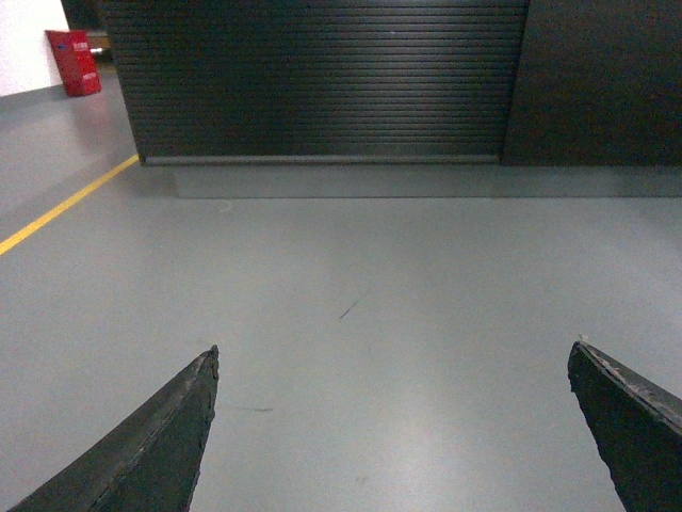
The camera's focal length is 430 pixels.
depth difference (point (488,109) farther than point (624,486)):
5 ft.
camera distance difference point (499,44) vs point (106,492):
4 ft.
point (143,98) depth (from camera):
5 ft.
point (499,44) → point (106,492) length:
5 ft.
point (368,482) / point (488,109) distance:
4 ft.
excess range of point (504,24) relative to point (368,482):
2 ft.
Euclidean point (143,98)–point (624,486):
6 ft.
